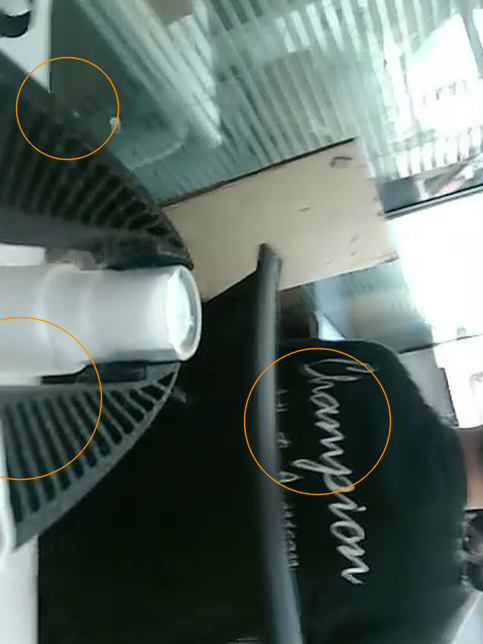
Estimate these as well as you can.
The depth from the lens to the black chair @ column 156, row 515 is 24 inches.
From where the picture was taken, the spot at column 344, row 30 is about 43 inches away.
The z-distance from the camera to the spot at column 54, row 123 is 4 inches.
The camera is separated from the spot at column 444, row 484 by 27 inches.
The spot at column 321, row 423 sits 28 inches from the camera.
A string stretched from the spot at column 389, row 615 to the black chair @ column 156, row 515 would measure 11 inches.
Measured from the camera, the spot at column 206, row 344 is 26 inches away.
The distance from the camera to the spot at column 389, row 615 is 25 inches.
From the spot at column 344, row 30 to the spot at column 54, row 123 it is 45 inches.
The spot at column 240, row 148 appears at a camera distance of 51 inches.
